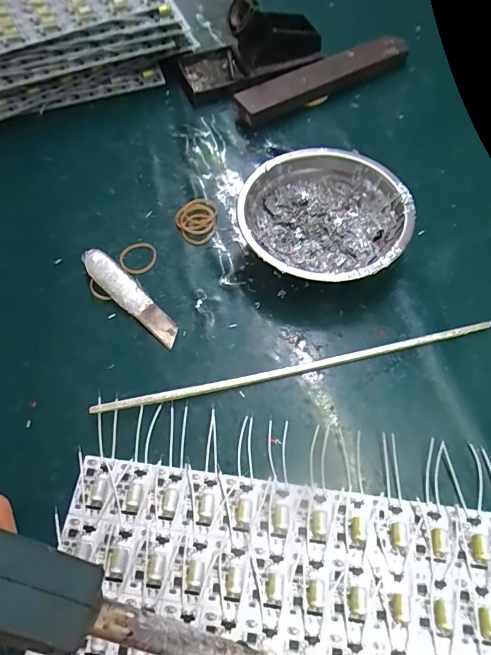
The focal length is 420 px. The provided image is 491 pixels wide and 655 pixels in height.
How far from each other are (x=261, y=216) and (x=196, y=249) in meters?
0.06

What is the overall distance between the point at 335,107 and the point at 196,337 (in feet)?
0.91

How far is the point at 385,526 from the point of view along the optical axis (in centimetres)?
24.4

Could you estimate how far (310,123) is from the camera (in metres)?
0.41

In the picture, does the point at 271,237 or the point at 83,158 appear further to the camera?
the point at 83,158

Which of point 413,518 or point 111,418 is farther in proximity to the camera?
point 111,418

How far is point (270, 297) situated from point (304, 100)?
215 mm

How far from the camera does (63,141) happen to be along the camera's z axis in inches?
16.99

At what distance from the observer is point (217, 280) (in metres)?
0.33

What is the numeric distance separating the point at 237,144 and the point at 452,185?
0.658 ft

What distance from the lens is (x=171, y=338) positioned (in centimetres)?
30.8

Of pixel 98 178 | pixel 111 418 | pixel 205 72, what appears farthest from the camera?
pixel 205 72

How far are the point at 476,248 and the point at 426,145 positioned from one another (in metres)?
0.12

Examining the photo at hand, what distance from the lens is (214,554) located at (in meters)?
0.24

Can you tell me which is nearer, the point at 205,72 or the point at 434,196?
the point at 434,196

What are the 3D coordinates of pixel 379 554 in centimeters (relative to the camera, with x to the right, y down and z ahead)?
(7.6, 12.9, 23.8)

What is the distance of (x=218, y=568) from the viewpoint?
0.777 feet

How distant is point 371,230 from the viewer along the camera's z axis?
0.33m

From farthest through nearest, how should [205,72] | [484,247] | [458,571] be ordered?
[205,72]
[484,247]
[458,571]

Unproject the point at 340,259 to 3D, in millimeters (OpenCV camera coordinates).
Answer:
(73, -52, 321)

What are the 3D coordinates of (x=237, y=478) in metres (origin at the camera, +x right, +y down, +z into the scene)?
(-0.005, 0.094, 0.260)

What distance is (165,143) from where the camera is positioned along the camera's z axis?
1.331 ft
